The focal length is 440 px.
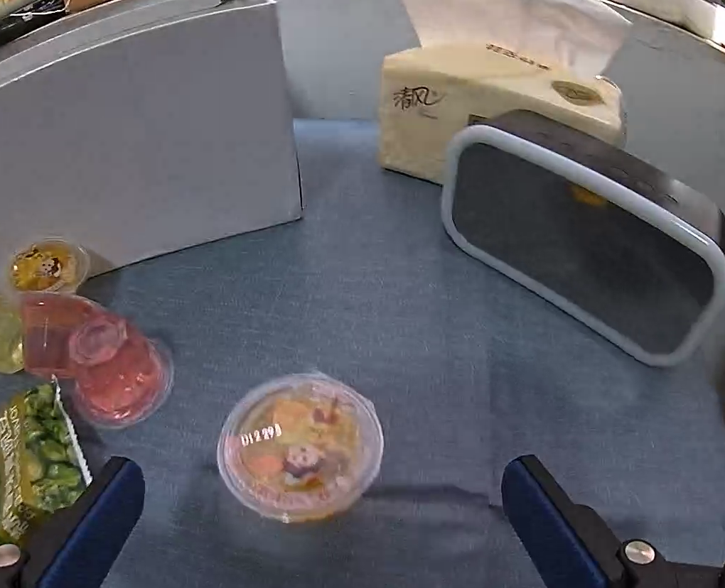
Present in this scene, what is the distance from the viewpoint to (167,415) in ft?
0.498

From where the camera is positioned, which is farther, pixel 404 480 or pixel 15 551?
pixel 404 480

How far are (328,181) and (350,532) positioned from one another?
0.206 meters

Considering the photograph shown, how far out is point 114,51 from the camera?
5.51 inches

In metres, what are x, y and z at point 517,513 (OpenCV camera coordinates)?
(0.041, 0.055, 0.097)

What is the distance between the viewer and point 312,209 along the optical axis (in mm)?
246

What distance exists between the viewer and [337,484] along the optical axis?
104mm

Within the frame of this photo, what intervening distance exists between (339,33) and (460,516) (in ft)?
1.337

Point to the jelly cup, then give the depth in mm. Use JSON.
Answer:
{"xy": [301, 447], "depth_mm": 111}

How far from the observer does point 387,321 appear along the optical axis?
0.187 meters

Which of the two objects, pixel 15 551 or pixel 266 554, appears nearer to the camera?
pixel 15 551

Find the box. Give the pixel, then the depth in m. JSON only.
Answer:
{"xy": [79, 144], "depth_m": 0.160}

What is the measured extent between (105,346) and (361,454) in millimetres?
101

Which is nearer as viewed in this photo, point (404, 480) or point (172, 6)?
point (404, 480)

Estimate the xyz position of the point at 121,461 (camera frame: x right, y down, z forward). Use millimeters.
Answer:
(-60, 41, 92)

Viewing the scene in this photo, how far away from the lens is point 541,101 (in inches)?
7.48

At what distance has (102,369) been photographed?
0.137 m

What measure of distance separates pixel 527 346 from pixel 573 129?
0.344 ft

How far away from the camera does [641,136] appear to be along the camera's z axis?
0.374 metres
